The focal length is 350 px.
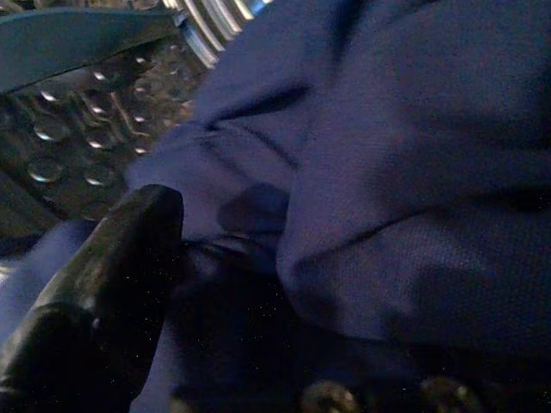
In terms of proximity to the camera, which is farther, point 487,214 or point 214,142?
point 214,142

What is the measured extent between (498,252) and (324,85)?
0.188 feet

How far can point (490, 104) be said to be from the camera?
6.7 centimetres

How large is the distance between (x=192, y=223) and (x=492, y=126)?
8.6cm

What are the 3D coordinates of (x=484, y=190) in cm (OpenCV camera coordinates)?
(4.3, -0.3, 7.1)

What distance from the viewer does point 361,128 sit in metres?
0.08

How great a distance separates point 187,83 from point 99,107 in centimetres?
11.3

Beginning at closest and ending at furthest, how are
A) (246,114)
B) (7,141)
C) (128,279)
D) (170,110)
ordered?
(128,279)
(246,114)
(7,141)
(170,110)

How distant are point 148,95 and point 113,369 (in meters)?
0.39

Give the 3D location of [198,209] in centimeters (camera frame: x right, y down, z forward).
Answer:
(-2.5, 0.2, 11.4)

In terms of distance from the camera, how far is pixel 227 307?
0.10 metres

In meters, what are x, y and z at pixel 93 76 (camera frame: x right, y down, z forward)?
(-0.176, -0.122, 0.334)

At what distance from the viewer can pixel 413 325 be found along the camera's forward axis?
0.08 m

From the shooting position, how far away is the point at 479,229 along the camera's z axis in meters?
0.07

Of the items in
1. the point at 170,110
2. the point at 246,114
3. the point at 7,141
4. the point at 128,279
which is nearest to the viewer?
the point at 128,279

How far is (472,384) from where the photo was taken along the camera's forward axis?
0.06m

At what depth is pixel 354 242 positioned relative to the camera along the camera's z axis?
0.284 ft

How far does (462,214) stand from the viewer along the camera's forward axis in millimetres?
74

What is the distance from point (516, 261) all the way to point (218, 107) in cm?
9.7

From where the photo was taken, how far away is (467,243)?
0.235ft

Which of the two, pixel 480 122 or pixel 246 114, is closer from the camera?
pixel 480 122

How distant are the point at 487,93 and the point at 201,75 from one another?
0.41 metres
